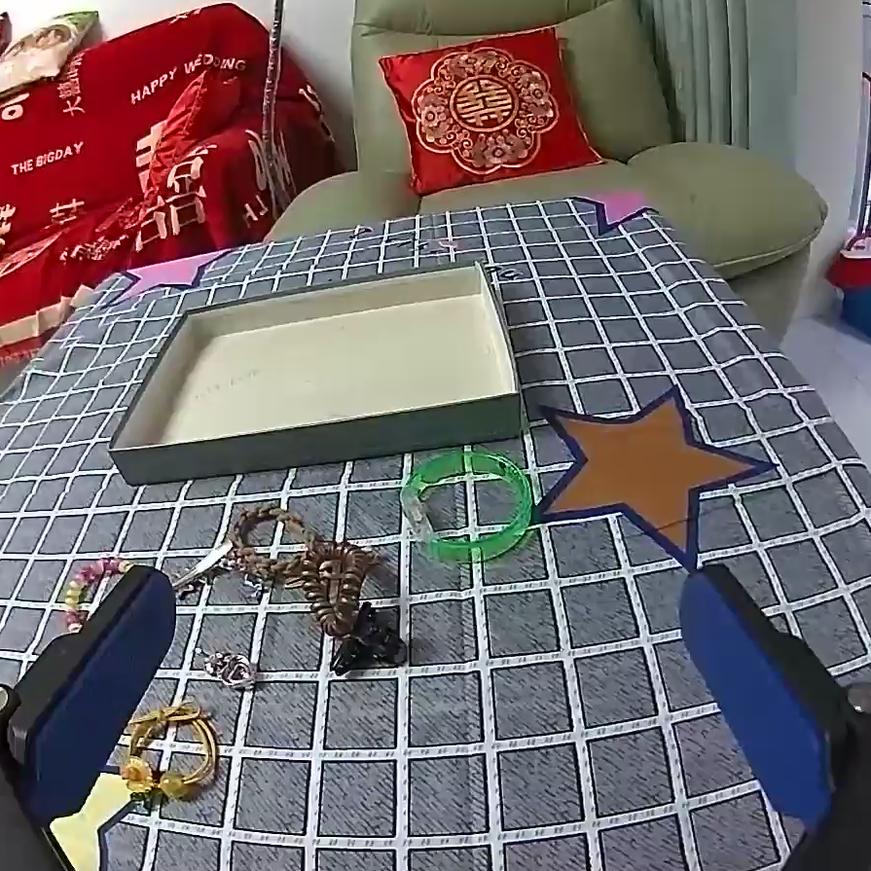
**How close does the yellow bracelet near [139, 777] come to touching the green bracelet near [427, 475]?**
15.1 centimeters

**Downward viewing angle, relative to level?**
40 deg

